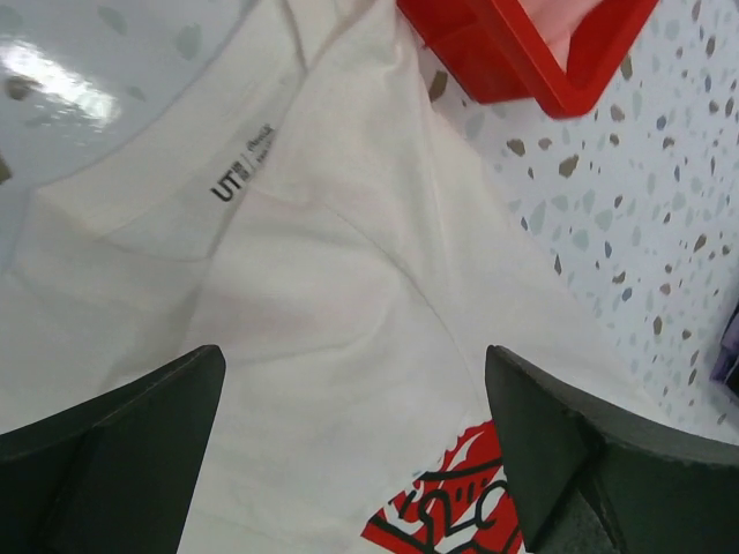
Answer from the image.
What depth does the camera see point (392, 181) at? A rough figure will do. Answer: 274 millimeters.
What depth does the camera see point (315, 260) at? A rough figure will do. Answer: 259 millimeters.
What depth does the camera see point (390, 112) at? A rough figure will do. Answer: 266 millimeters.
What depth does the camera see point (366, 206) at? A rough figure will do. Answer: 269 millimeters.
